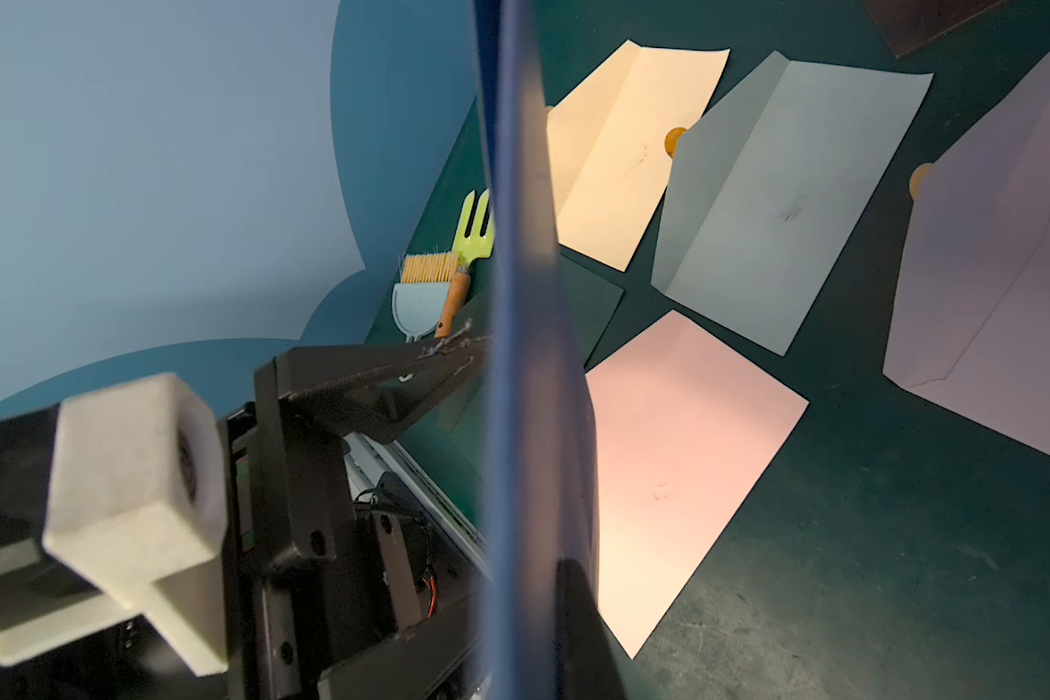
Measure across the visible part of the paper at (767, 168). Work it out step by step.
True size ~ 14.3 cm
Opposite edges: (692, 128), (858, 218)
Apparent size = sqrt((858 - 692)**2 + (218 - 128)**2) = 189 px
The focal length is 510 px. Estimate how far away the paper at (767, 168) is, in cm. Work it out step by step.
Distance from the camera = focal length * true size / apparent size = 510 * 14.3 / 189 = 38.6 cm
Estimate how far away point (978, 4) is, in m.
0.37
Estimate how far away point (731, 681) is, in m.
0.34
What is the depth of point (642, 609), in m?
0.39
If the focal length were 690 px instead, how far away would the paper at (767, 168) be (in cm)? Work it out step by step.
Distance from the camera = focal length * true size / apparent size = 690 * 14.3 / 189 = 52.2 cm
